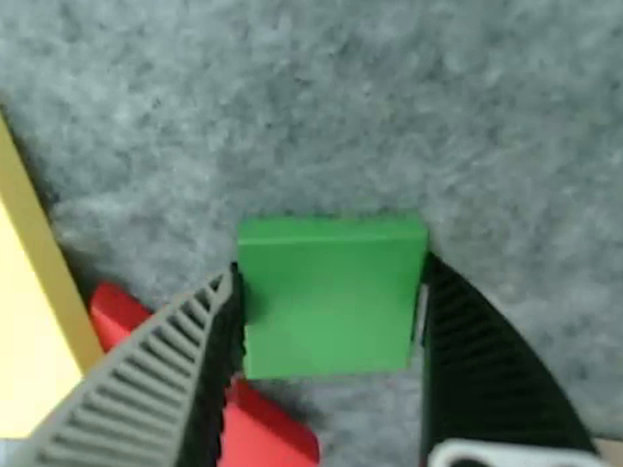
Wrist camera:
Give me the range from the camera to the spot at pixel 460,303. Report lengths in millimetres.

108 millimetres

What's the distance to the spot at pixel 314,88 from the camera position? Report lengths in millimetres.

96 millimetres

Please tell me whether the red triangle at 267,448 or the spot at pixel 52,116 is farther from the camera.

the red triangle at 267,448

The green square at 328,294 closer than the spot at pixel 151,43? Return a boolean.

false

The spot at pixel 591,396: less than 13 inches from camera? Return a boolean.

true

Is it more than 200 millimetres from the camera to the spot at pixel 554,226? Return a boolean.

false

